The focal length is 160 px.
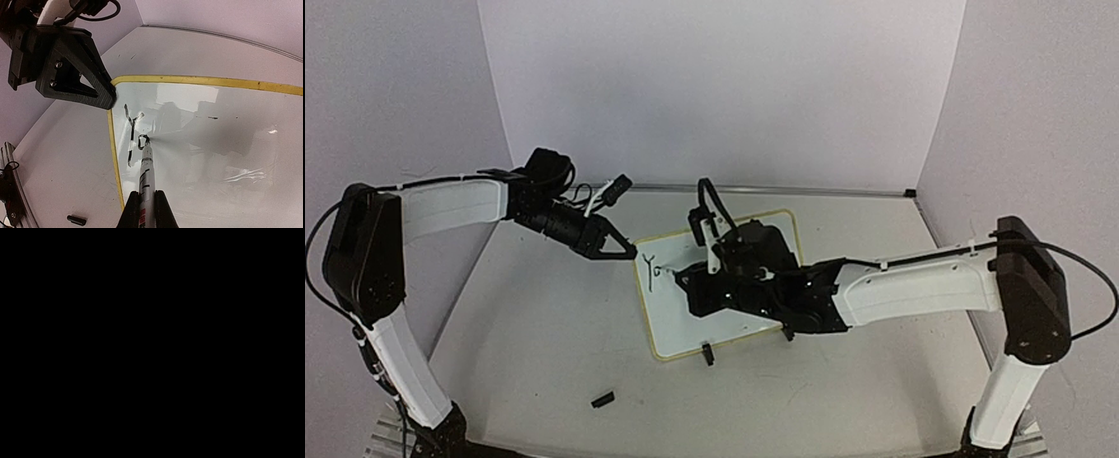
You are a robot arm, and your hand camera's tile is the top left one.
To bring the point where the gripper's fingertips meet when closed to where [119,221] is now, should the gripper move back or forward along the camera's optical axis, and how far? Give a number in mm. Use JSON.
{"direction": "back", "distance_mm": 31}

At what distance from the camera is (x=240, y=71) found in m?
0.34

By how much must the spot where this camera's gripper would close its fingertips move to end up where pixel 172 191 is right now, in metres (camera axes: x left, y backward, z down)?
(-0.022, -0.056, 0.025)

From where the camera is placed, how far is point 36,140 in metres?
0.41

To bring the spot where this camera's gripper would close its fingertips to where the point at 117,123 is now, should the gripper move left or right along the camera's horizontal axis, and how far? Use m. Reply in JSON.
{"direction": "left", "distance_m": 0.031}

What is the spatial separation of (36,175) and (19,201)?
0.294 feet

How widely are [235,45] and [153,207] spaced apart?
1.556 ft

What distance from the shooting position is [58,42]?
0.12 m

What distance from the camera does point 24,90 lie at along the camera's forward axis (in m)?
0.42

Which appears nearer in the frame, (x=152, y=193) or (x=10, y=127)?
(x=152, y=193)

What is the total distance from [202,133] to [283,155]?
71 millimetres

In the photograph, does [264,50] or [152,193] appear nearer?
[152,193]

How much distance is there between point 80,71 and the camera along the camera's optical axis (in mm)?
132

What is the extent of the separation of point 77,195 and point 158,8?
0.68 metres

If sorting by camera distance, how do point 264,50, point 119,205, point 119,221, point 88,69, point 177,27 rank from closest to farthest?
point 119,221, point 88,69, point 119,205, point 264,50, point 177,27

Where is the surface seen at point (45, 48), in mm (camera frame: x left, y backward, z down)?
(93, -120, -60)

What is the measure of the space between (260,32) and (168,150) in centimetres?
49.5

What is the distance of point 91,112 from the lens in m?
0.40

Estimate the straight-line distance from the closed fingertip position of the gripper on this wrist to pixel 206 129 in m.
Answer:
0.06

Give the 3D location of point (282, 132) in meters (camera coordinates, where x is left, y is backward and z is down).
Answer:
(-0.098, -0.091, 0.013)

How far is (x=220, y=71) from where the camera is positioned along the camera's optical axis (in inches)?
14.04

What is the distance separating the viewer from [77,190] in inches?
11.20

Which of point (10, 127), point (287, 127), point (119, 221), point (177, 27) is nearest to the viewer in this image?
point (119, 221)

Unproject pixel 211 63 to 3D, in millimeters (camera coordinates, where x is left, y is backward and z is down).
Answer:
(-161, -383, -131)

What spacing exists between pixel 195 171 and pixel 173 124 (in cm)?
4.7

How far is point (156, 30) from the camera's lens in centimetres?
57.2

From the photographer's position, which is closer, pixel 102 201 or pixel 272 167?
pixel 272 167
